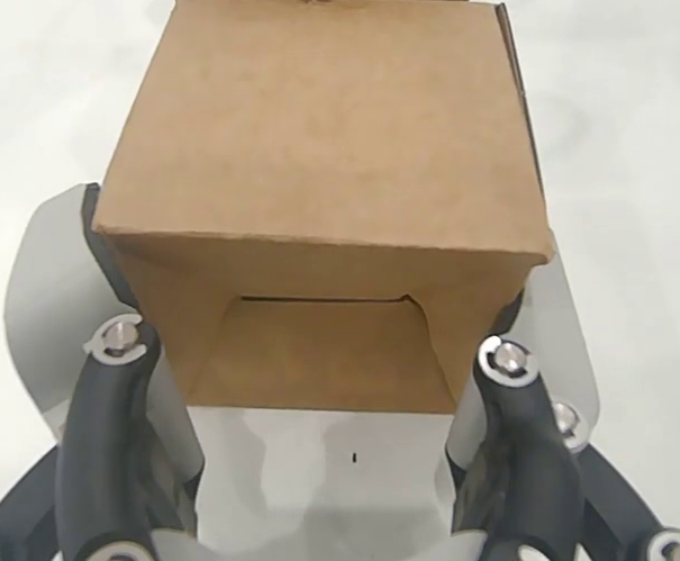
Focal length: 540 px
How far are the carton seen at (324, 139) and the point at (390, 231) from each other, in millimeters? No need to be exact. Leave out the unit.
25
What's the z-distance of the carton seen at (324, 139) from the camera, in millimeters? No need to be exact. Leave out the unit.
102
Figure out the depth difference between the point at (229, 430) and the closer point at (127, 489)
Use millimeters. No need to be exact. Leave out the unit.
84
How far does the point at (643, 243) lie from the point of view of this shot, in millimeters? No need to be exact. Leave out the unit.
189
